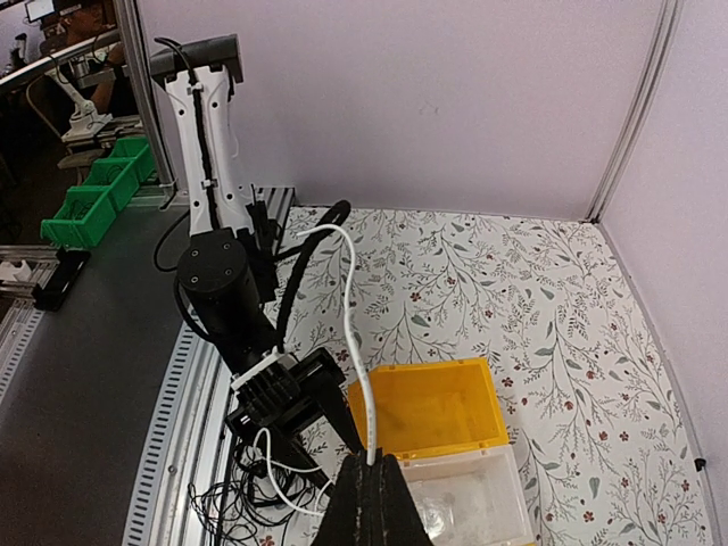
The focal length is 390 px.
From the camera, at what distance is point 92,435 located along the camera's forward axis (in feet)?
1.436

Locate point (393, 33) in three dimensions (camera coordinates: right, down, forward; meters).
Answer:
(0.048, -0.418, 0.597)

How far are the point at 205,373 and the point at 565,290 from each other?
0.636 metres

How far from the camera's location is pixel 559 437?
1.538ft

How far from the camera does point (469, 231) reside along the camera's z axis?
76.5cm

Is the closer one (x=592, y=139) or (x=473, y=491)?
(x=473, y=491)

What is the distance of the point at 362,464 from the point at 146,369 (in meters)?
0.568

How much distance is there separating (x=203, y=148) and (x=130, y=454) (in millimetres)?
419

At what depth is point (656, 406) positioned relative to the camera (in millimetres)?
487

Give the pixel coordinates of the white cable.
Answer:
(348,308)

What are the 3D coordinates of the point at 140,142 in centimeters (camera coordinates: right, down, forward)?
(-60.7, -34.4, 88.8)

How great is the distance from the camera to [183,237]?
28.78 inches

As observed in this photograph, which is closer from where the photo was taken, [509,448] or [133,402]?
[509,448]

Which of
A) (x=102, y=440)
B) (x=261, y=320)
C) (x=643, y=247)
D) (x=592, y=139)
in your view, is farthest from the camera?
(x=592, y=139)

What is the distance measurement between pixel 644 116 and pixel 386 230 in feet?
2.004

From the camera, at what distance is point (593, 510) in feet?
1.277

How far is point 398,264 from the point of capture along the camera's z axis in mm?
694

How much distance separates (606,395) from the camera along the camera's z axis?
510mm
